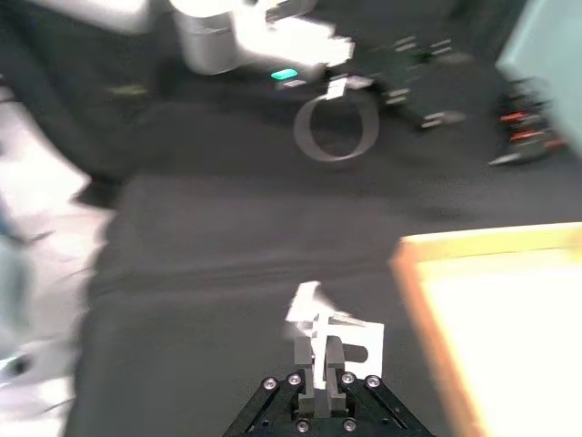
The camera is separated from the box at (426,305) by 293 mm.
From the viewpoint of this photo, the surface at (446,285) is 342 mm away.
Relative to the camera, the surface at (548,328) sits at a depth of 324 mm.
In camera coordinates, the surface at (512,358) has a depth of 304 mm.
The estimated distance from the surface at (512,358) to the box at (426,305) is 92 mm.
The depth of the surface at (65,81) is 955 mm.
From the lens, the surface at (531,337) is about 317 mm away.
